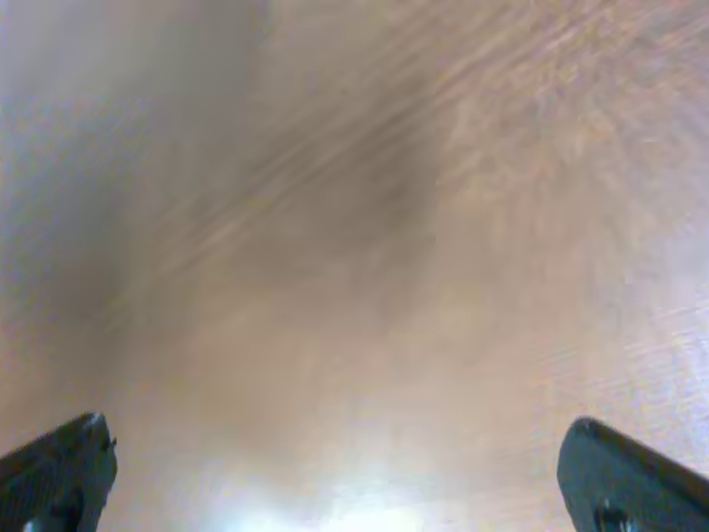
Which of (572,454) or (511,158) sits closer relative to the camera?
(572,454)

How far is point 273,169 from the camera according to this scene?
21.0cm

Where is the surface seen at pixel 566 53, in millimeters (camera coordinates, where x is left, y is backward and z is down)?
(-68, -156, -68)

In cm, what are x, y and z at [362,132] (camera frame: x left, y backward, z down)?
(-0.3, -19.0, -5.3)

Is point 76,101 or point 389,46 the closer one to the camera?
point 389,46

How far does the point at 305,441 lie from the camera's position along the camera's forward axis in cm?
23.3

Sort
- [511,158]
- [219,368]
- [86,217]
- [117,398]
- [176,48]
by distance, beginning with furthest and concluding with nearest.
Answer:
[117,398] > [86,217] > [219,368] > [176,48] > [511,158]

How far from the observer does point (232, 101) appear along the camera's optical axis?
21.2cm

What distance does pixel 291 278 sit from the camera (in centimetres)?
21.8

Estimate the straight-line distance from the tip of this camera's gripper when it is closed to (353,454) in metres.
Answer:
0.14

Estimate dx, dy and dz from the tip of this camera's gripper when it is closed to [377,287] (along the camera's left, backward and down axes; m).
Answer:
(-0.013, -0.106, -0.026)

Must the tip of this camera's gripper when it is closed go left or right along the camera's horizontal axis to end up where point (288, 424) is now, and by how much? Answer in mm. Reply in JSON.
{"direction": "left", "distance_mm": 29}

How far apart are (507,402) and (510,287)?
4.6cm

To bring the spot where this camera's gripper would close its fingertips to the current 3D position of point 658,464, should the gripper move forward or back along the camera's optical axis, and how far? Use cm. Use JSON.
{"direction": "back", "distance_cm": 2.2}

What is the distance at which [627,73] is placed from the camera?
150 mm

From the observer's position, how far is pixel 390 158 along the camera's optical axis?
0.615 feet

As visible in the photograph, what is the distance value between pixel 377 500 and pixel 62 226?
0.771 feet

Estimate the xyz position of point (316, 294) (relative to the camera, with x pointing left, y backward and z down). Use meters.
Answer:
(0.017, -0.214, 0.013)

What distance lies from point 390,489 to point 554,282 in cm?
11.9

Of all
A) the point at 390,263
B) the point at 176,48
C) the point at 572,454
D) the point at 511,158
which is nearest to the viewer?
the point at 572,454

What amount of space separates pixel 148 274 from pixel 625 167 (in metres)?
0.23

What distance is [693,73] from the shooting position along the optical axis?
0.14 m

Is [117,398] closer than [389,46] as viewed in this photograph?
No

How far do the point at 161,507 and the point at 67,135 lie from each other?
0.753ft

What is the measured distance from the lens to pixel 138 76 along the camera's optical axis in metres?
0.23

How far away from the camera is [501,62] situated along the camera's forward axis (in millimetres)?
164
